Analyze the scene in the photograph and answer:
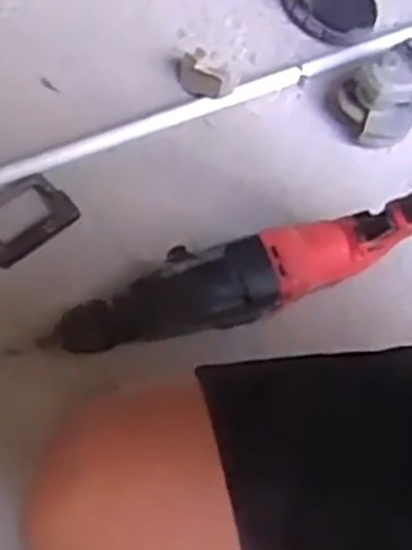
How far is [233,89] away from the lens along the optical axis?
103.3cm

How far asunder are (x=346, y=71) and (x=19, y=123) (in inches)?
15.43

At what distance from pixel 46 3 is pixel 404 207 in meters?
0.536

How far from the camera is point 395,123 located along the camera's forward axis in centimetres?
102.2

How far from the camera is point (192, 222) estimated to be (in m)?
0.969

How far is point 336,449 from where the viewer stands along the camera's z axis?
49.7cm

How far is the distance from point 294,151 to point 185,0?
0.275 metres

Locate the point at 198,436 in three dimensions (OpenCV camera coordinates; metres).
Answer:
(-0.004, 0.083, 0.481)

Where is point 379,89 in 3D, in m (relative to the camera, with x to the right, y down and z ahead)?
(0.195, -0.208, 1.001)

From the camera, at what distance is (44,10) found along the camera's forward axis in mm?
1087

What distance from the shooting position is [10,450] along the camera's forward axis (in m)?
0.818

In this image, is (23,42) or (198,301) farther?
(23,42)

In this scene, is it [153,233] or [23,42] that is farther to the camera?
[23,42]

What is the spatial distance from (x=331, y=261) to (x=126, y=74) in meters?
0.381

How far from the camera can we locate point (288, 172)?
1.006 m

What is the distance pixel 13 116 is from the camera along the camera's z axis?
1.044 metres

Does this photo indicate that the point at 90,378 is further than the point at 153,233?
No

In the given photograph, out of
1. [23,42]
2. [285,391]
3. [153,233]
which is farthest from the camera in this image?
[23,42]

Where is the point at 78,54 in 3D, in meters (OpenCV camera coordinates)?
(-0.156, -0.270, 1.076)

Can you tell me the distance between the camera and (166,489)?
18.65 inches

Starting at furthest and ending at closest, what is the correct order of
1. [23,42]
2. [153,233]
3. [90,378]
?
[23,42]
[153,233]
[90,378]

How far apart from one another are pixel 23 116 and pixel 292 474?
0.682m

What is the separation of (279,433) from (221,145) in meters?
0.560
